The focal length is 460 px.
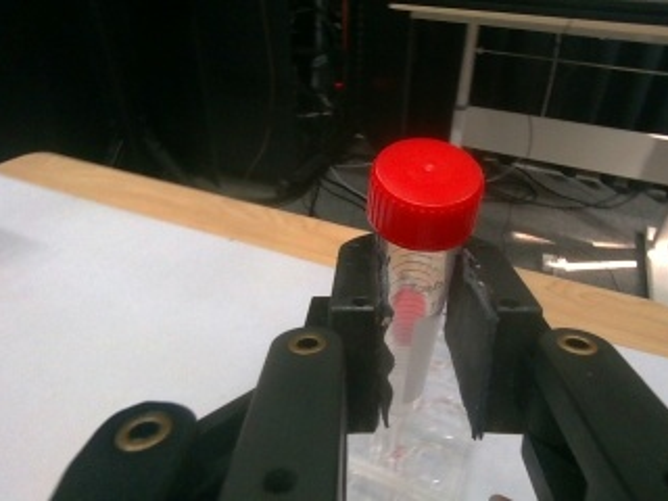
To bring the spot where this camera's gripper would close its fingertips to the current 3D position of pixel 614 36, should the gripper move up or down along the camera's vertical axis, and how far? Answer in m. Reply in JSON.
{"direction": "up", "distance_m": 0.444}

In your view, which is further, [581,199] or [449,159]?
[581,199]

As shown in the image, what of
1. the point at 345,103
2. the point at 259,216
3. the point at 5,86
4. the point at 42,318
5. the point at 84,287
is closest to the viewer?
the point at 42,318

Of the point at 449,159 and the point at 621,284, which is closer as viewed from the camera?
the point at 449,159

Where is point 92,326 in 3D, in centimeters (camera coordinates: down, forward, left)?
(5.5, 34.2, 17.3)

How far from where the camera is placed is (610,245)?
1.502 metres

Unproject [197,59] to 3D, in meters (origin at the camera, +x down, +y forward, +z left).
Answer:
(-0.596, 1.447, 0.423)

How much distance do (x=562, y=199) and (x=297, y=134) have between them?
3.567 ft

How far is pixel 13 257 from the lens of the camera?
1.357 feet

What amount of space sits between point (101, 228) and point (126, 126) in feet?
3.992

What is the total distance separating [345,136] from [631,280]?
1.310 metres

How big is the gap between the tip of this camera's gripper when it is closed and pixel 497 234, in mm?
1568

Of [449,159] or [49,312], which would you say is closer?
[449,159]

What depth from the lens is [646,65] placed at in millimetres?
1526

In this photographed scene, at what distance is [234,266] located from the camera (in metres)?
0.400

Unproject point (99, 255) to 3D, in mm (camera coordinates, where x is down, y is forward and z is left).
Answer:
(5, 416, 206)

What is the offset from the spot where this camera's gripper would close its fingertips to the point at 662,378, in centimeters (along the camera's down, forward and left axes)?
(8.1, 17.6, -20.4)

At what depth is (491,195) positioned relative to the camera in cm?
181.4

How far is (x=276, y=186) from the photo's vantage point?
69.36 inches

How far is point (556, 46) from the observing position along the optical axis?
1.527 m

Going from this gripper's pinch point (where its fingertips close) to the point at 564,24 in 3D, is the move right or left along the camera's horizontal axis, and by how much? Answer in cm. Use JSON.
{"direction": "right", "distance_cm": 44.9}

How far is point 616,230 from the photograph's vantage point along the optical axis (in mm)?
1576

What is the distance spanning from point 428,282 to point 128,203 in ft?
1.719

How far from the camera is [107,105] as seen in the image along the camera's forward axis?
1504mm

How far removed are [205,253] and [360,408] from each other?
0.357 meters

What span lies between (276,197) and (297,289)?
4.715ft

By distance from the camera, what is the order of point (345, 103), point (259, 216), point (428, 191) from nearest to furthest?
1. point (428, 191)
2. point (259, 216)
3. point (345, 103)
